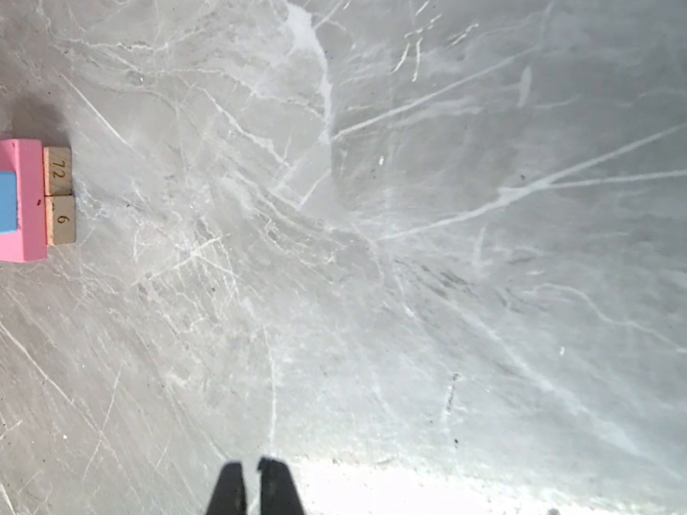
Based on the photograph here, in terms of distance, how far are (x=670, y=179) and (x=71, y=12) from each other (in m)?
0.27

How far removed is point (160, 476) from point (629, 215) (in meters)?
0.23

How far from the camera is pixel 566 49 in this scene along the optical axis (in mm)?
158

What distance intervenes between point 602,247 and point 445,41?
0.243ft

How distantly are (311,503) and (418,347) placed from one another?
79 millimetres

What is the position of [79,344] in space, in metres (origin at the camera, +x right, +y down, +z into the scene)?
(-0.149, 0.046, 0.277)

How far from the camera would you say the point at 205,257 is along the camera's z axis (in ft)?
0.75

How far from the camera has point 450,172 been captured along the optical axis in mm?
177

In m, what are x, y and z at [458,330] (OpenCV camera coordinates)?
(0.036, 0.021, 0.184)

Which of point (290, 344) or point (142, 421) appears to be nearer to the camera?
point (290, 344)

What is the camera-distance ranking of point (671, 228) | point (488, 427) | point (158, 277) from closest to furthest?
point (671, 228)
point (488, 427)
point (158, 277)

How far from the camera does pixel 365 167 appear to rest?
0.620 ft

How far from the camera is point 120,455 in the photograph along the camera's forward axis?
271 mm

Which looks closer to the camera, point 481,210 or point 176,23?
point 481,210

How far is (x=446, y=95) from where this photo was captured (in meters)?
0.17

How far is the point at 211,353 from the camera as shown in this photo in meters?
0.23

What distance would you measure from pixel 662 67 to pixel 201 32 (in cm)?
16.5

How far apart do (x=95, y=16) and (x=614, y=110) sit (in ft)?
0.76

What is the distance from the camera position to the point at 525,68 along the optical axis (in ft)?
0.53

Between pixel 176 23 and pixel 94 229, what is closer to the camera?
pixel 176 23

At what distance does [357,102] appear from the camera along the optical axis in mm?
187

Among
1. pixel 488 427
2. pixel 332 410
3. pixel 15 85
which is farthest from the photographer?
pixel 15 85

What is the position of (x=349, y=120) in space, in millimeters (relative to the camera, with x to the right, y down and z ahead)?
(1, -47, 189)
